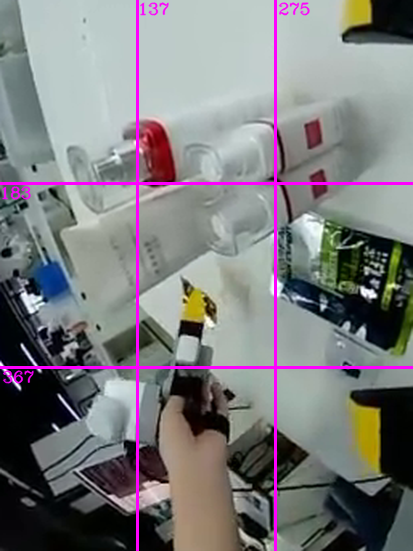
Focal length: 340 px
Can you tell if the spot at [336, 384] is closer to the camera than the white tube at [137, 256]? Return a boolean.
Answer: False
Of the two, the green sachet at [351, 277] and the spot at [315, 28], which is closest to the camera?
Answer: spot at [315, 28]
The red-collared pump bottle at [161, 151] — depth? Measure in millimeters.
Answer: 168
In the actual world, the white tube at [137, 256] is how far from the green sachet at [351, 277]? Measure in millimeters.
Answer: 175
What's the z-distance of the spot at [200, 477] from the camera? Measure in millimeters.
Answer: 269
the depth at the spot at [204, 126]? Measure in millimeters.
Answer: 175
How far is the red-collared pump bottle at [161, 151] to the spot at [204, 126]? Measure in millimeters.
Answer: 30
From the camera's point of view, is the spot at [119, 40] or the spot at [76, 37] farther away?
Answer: spot at [76, 37]
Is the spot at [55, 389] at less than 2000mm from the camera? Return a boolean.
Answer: False
